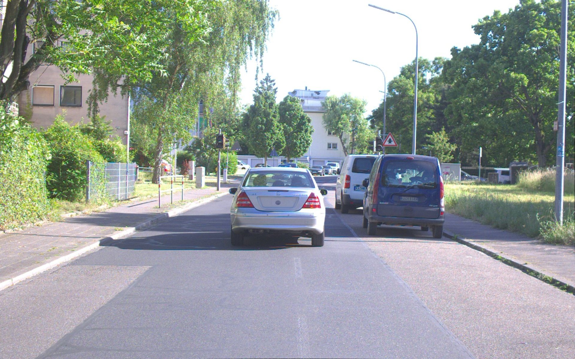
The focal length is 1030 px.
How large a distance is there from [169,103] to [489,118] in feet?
82.2

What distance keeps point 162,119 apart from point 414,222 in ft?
99.8

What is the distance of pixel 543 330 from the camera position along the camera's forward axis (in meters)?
9.75

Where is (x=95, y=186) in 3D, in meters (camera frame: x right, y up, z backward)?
(-5.35, -0.31, -28.91)

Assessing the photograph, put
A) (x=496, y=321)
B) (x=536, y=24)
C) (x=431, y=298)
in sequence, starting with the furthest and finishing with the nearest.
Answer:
(x=536, y=24), (x=431, y=298), (x=496, y=321)

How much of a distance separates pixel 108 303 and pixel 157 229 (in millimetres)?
11557

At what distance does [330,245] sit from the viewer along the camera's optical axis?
709 inches

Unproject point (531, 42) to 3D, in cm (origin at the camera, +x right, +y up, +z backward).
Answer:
(1579, 856, -6599)

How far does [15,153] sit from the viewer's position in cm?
1960

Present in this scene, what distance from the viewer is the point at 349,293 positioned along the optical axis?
12.1m

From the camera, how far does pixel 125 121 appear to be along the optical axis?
65097 millimetres

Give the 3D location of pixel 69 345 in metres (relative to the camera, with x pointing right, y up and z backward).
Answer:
(-1.75, -1.37, -8.34)

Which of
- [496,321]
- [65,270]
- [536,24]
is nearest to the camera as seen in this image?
[496,321]

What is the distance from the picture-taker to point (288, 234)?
18.0 m

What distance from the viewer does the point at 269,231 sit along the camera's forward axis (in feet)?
57.1

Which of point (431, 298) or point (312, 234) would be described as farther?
point (312, 234)

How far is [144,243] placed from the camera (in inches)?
737

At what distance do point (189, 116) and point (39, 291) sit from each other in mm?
39551

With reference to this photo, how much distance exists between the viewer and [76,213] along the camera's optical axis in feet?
84.0

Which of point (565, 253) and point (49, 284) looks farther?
point (565, 253)

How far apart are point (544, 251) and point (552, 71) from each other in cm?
4879

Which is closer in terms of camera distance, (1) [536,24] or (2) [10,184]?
(2) [10,184]

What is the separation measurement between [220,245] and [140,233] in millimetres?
3780
